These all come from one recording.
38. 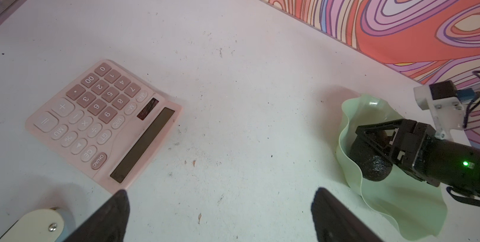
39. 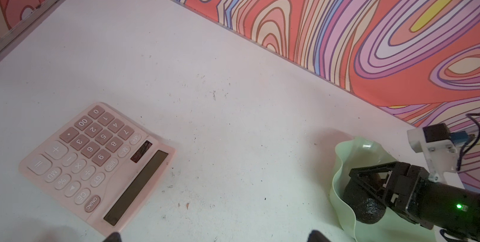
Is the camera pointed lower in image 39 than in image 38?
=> No.
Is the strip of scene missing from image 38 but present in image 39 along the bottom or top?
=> Top.
